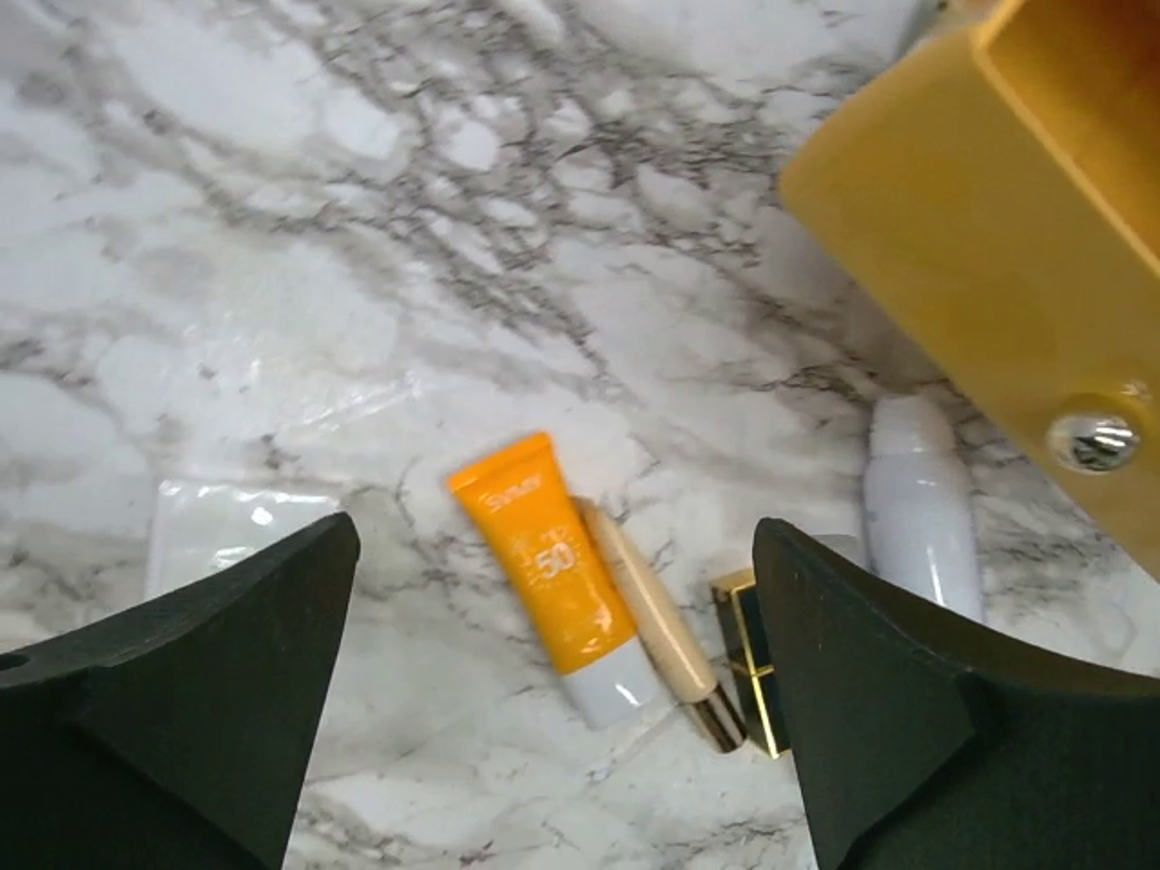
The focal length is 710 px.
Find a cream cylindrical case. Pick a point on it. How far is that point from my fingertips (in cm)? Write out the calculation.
Where the fingertips would meet: at (553, 534), depth ≈ 14.9 cm
Cream cylindrical case: at (678, 657), depth ≈ 29.1 cm
Ahead = object depth - fingertip depth = 29.1 - 14.9 = 14.2 cm
Right of the fingertips ≈ 4.5 cm
Down from the fingertips ≈ 6.8 cm
Distance = sqrt(ahead^2 + right^2 + down^2) = sqrt(14.2^2 + 4.5^2 + 6.8^2) = 16.4 cm
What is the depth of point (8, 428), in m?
0.25
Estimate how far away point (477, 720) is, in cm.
28.7
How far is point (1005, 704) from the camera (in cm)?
6.2
